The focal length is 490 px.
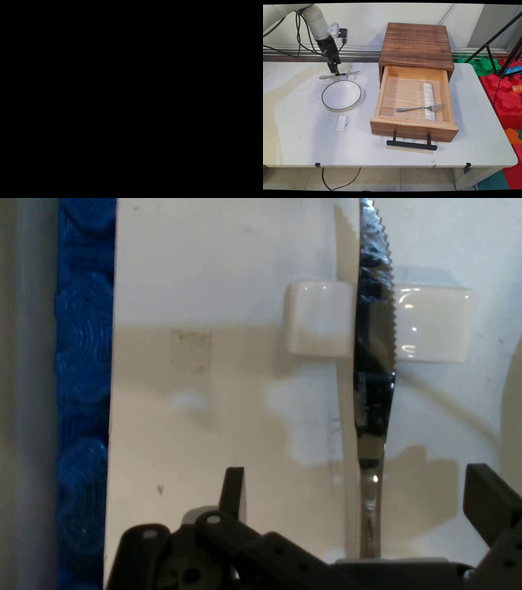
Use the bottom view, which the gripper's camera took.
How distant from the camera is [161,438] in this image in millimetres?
240

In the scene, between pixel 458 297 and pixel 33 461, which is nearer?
pixel 458 297

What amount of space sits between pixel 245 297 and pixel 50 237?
321mm

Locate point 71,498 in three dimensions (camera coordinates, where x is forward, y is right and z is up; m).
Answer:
(0.478, -0.182, -0.101)

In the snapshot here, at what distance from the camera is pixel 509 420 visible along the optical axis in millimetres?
226

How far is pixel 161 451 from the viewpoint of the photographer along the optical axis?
24.1 cm

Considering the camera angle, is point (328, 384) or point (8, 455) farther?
point (8, 455)

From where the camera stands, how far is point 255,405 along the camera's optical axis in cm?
23.4

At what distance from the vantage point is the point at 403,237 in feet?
0.71

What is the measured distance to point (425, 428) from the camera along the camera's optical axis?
0.23 metres

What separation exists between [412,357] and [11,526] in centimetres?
43.3

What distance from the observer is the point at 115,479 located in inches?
9.63

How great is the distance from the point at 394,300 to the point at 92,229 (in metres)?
0.31

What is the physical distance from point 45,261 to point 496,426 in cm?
41.5

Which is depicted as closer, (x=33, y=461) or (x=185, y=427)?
(x=185, y=427)

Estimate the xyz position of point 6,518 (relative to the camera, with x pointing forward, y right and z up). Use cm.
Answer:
(47.3, -24.2, -11.9)

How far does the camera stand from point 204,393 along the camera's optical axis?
0.23 metres

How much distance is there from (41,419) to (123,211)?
1.070 feet

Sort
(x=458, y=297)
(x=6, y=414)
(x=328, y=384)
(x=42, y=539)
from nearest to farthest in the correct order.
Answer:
(x=458, y=297) → (x=328, y=384) → (x=6, y=414) → (x=42, y=539)

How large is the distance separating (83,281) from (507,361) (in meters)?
0.35

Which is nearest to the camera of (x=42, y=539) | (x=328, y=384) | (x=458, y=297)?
(x=458, y=297)

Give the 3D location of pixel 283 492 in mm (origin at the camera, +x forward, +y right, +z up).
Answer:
(240, 11, -48)

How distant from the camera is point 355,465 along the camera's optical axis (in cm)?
23.5
